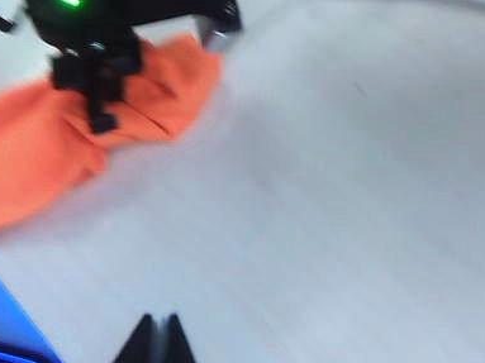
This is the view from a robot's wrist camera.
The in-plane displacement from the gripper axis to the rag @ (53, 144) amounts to 0.109 m left and 0.160 m down.
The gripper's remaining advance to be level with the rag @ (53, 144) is 0.266 m.
